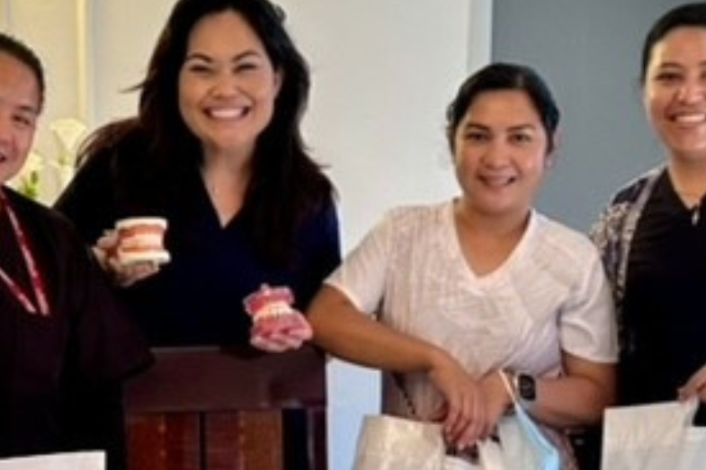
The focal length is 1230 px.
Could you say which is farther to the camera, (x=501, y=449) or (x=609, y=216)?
(x=609, y=216)

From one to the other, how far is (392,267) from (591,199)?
174cm

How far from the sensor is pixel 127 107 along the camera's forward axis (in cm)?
320

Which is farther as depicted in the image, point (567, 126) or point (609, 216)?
point (567, 126)

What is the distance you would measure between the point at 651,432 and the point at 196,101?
82 cm

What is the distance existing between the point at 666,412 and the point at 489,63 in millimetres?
1736

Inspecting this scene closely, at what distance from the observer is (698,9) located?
80.2 inches

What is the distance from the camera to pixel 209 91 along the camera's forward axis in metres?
1.87

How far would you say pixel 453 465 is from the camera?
1626 millimetres

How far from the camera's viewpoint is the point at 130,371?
5.32ft

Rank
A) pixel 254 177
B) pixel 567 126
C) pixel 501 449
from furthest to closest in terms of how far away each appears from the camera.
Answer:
pixel 567 126
pixel 254 177
pixel 501 449

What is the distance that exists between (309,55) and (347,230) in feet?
1.57

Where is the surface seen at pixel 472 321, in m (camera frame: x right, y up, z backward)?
(0.17, -0.13, -1.83)

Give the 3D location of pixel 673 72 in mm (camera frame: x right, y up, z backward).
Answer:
(502, 257, -2003)

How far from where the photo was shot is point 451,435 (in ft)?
5.39

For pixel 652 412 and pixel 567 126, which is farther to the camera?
pixel 567 126

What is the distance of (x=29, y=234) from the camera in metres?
1.64

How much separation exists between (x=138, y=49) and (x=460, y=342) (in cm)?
165

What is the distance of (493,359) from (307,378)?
30 centimetres

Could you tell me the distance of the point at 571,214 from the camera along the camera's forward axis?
3518 mm

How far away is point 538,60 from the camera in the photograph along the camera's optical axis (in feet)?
11.2

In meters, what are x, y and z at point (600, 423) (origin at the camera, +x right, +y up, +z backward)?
(0.36, -0.28, -1.86)

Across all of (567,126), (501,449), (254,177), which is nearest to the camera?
(501,449)
